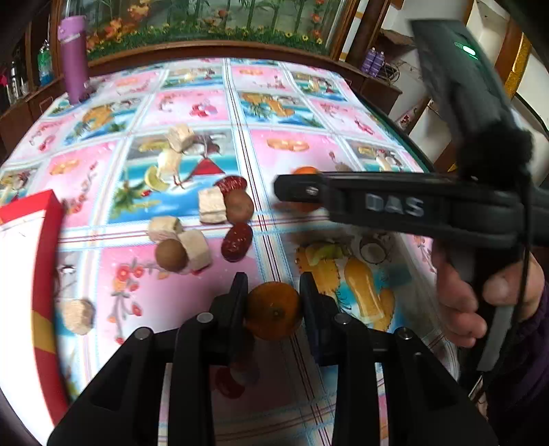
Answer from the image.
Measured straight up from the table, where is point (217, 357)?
5.6 cm
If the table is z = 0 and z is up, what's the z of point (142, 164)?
0.0 cm
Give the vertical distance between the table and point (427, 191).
11.1 cm
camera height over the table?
13.6 cm
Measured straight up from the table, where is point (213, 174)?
0.0 cm
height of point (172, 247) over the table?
2.0 cm
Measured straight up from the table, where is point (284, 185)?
4.3 cm
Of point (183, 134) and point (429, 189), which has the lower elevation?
Point (183, 134)
